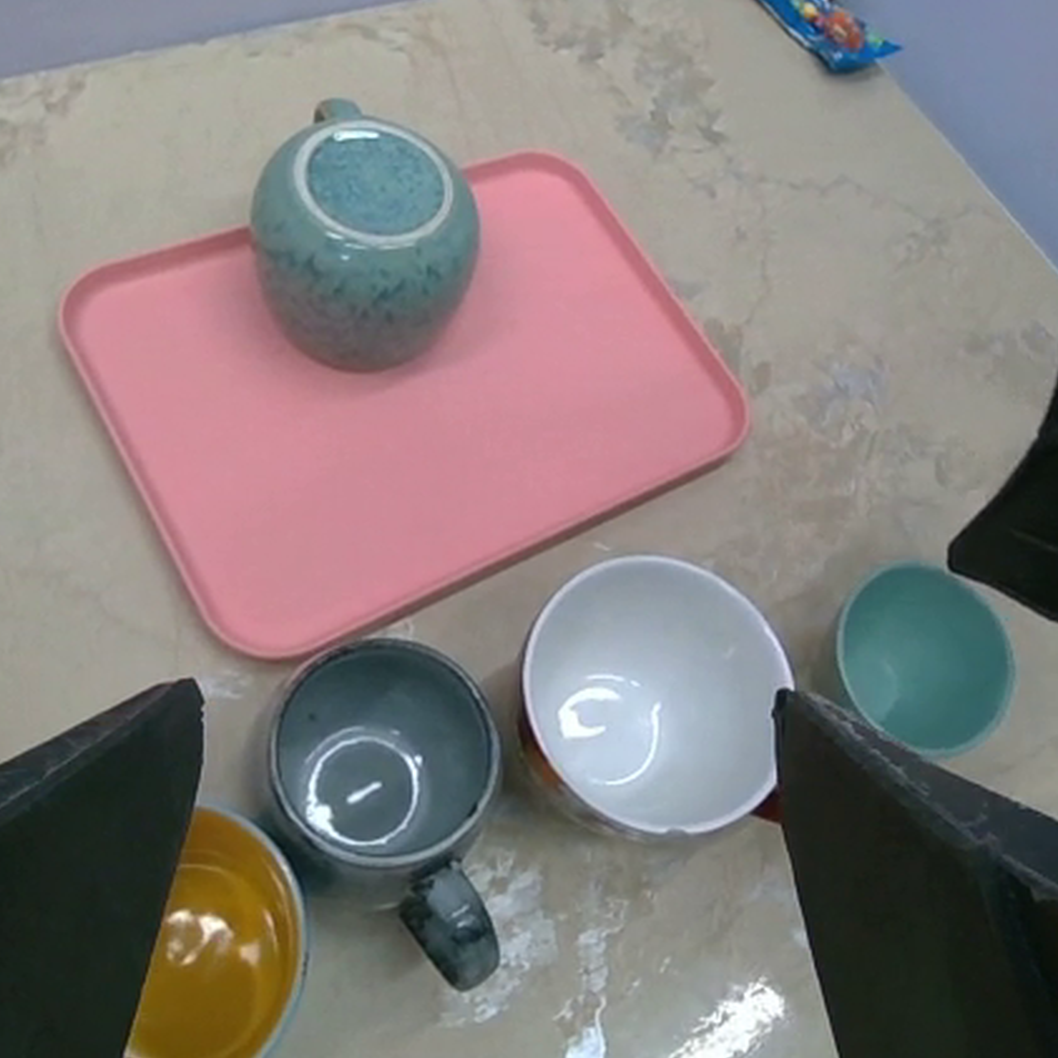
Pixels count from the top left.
Which of the image's two halves, left or right, should you print if you want the speckled green mug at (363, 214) in the print?
Left.
Should a gripper that must stay clear of the teal cup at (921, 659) avoid moving right from the speckled green mug, as seen by the camera?
Yes.
